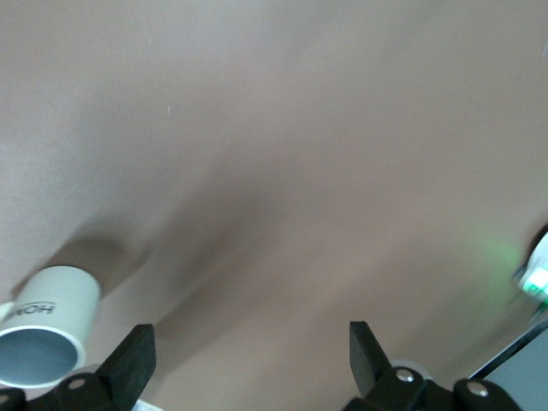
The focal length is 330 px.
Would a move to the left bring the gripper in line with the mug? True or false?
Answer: True.
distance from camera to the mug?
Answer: 300mm, roughly.
